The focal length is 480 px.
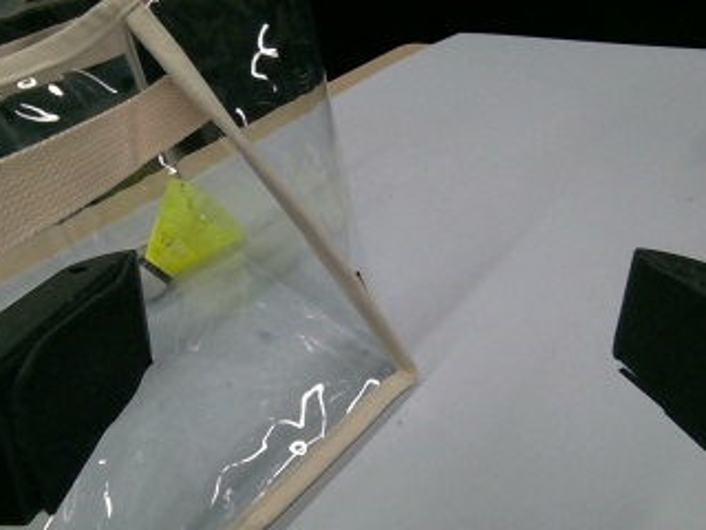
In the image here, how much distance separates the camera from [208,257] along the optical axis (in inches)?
14.10

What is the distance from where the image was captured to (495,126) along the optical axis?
449mm

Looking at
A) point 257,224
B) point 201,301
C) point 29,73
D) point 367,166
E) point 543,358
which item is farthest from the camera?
point 367,166

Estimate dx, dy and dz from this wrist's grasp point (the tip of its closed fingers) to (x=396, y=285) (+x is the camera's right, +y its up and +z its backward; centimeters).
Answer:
(1.8, -1.1, -19.3)

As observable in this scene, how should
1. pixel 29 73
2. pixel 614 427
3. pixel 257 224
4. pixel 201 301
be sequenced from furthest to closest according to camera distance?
pixel 257 224, pixel 201 301, pixel 614 427, pixel 29 73

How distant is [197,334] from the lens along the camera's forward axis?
0.976ft

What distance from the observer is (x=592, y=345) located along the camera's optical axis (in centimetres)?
24.9

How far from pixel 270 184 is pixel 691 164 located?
0.328 metres

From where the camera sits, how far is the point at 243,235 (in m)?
0.373

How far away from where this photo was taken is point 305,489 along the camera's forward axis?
0.693ft

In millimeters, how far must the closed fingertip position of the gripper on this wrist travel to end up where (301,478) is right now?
139

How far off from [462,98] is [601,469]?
15.95 inches

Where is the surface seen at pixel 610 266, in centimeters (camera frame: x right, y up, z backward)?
(15.6, -0.1, -29.0)

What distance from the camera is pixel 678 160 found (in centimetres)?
36.5

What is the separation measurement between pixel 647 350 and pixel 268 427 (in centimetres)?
19.3

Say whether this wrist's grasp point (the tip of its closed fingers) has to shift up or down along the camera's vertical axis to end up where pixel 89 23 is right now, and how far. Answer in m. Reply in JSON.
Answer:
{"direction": "up", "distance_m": 0.099}

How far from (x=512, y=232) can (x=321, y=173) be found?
180 mm

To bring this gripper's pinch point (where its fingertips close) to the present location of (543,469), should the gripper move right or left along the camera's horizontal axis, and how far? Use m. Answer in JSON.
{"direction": "right", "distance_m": 0.073}

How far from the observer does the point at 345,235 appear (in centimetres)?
35.1

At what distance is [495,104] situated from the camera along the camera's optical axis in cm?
48.4

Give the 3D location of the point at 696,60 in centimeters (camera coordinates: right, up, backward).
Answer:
(35.2, 20.9, -49.0)

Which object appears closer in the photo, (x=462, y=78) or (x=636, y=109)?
(x=636, y=109)

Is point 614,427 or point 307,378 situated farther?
point 307,378

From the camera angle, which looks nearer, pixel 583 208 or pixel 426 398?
pixel 426 398

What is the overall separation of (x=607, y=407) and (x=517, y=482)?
5.8 centimetres

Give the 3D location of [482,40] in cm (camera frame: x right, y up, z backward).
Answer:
(17.3, 30.2, -64.4)
